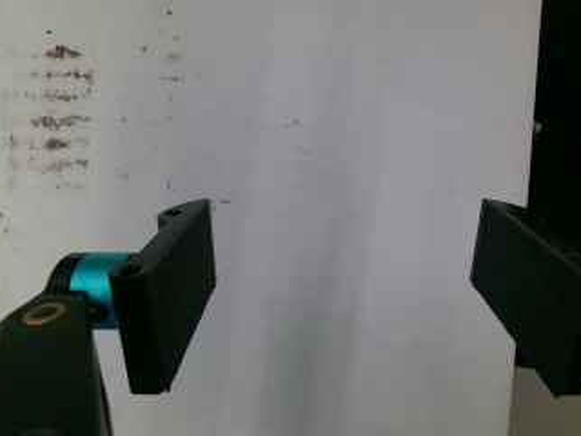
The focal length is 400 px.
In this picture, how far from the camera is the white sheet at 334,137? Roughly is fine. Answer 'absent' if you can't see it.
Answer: roughly 197 mm
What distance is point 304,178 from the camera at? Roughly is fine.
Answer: roughly 198 mm
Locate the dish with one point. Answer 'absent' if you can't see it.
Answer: absent
